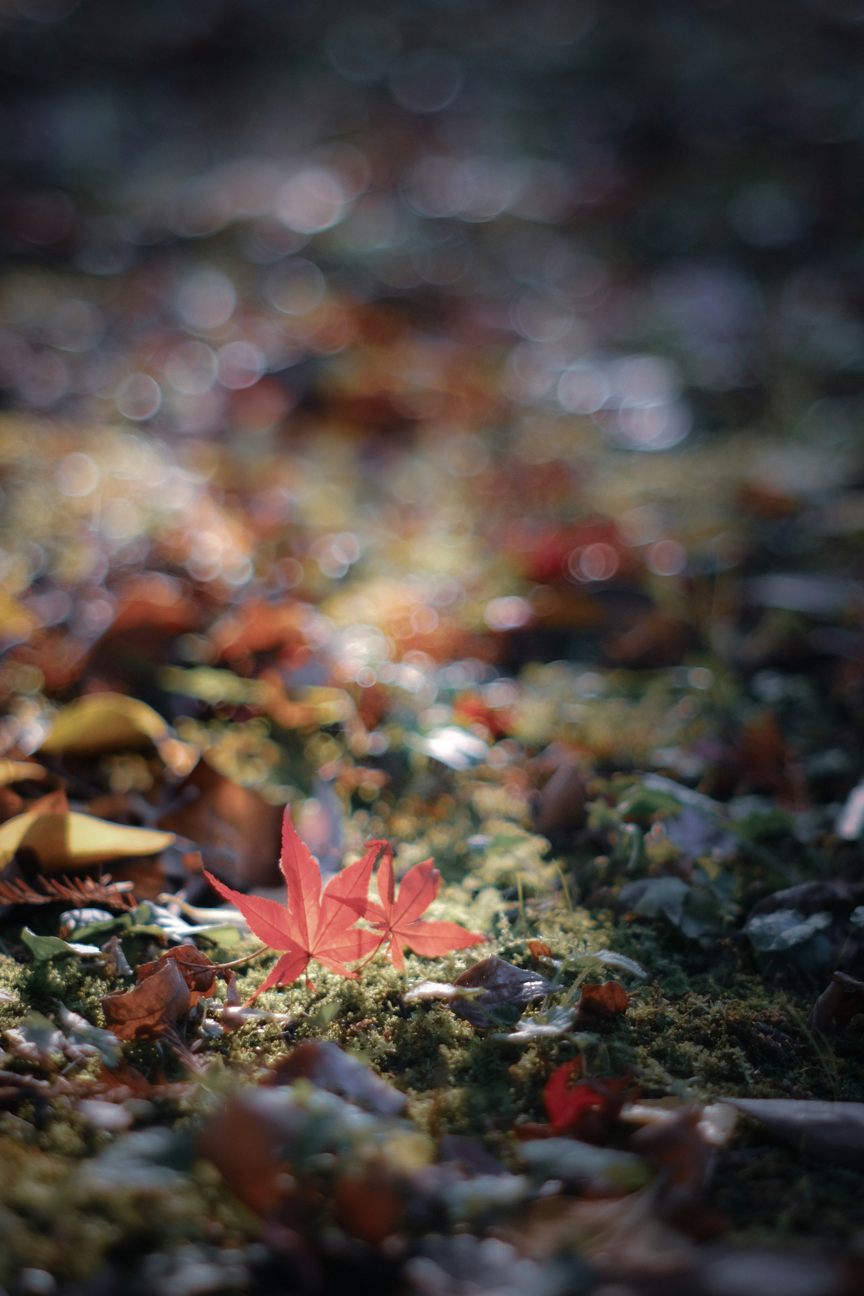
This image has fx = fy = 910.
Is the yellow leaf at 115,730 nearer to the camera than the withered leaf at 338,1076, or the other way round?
It looks like the withered leaf is nearer.

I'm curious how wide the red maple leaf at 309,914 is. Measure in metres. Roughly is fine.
0.04 metres or so.

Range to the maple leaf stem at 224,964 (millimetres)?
The camera is 241 millimetres from the maple leaf stem at 224,964.

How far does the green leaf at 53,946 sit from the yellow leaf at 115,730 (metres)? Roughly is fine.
About 0.10 metres.

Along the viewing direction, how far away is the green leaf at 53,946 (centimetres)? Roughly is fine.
The camera is 25 centimetres from the green leaf at 53,946.

